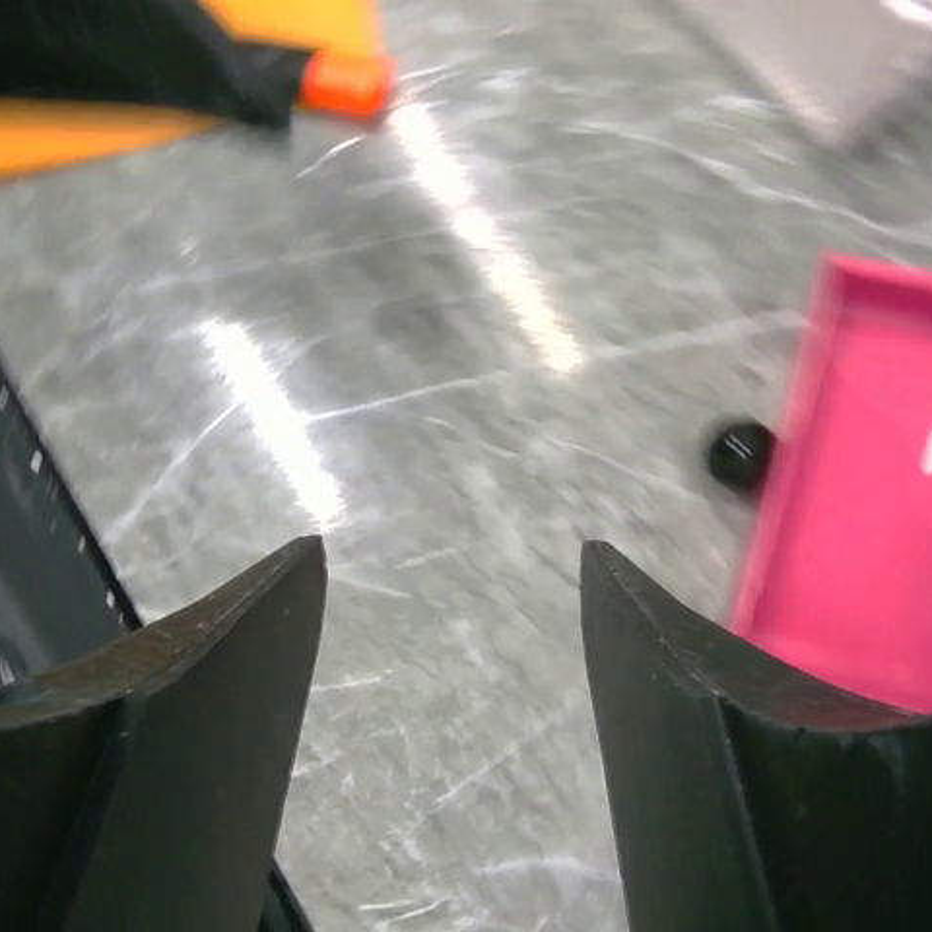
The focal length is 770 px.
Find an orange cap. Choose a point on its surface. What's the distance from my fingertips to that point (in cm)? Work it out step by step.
Where the fingertips would meet: pixel (447, 557), depth ≈ 14.9 cm
Orange cap: pixel (350, 86), depth ≈ 36.1 cm
Ahead = object depth - fingertip depth = 36.1 - 14.9 = 21.2 cm
Right of the fingertips ≈ -5.4 cm
Down from the fingertips ≈ -19.7 cm
Distance = √(ahead² + right² + down²) = √(21.2² + (-5.4)² + (-19.7)²) = 29.4 cm
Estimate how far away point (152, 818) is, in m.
0.07
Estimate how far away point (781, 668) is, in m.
0.08
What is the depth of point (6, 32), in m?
0.17
